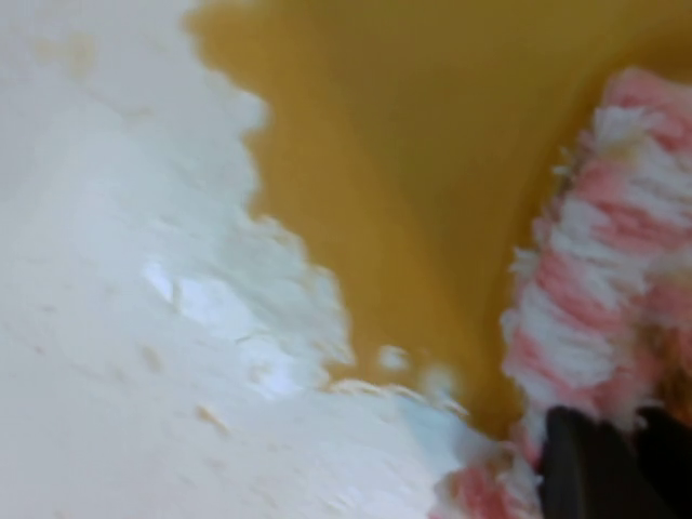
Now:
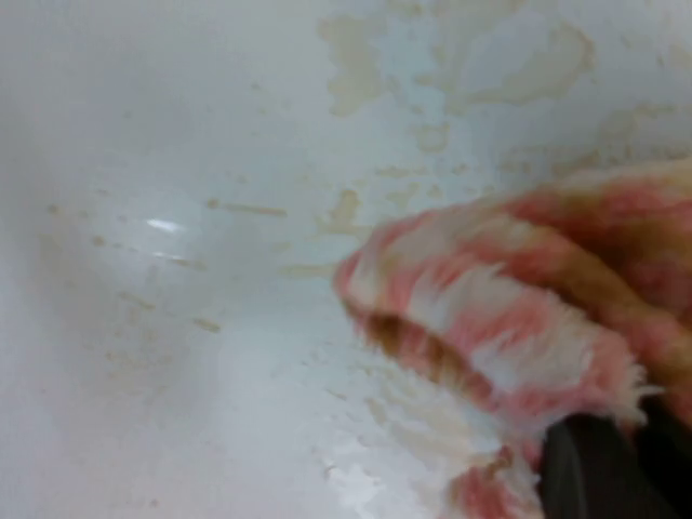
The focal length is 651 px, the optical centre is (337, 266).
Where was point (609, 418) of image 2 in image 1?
on the gripper
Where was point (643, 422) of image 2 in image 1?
on the gripper
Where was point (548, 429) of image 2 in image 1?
on the gripper
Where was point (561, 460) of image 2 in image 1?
on the gripper
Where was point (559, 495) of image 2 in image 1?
on the gripper
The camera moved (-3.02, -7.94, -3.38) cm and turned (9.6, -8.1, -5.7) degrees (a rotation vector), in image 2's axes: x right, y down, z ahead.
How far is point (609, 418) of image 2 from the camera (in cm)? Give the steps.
Same point in image 1: it moves with the camera, so can't triangulate
Depth ≈ 10.3 cm
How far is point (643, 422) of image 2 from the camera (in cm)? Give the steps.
Same point in image 1: it moves with the camera, so can't triangulate
Depth ≈ 10.3 cm
